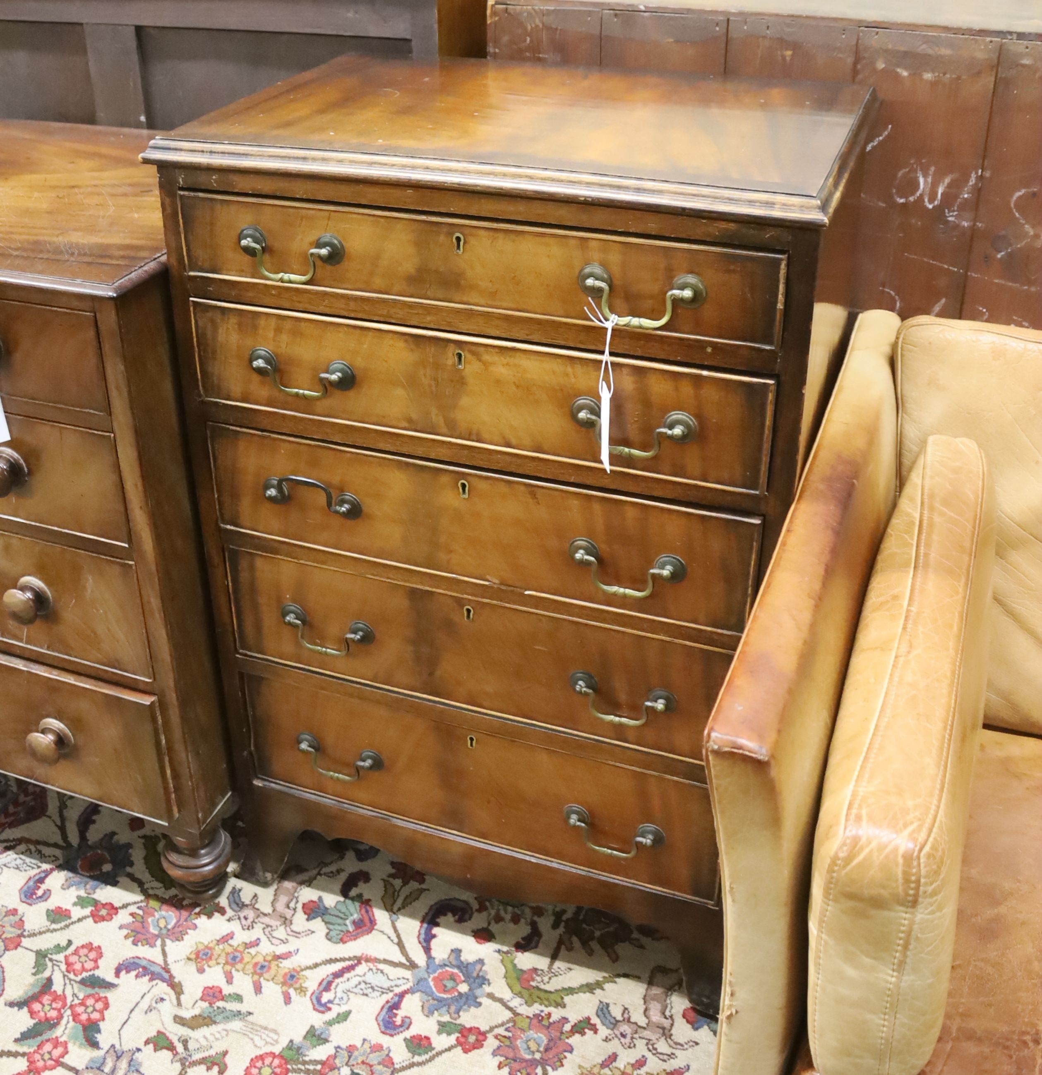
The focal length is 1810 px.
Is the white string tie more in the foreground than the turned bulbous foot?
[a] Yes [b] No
[a] Yes
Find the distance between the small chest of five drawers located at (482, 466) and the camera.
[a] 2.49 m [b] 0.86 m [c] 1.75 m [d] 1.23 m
[c] 1.75 m
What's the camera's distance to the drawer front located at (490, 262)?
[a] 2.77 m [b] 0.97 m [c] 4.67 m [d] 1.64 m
[d] 1.64 m
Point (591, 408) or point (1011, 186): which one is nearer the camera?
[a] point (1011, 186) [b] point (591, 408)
[b] point (591, 408)
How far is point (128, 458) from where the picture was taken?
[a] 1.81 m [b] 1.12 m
[a] 1.81 m
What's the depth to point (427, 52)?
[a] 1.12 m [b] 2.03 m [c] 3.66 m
[b] 2.03 m
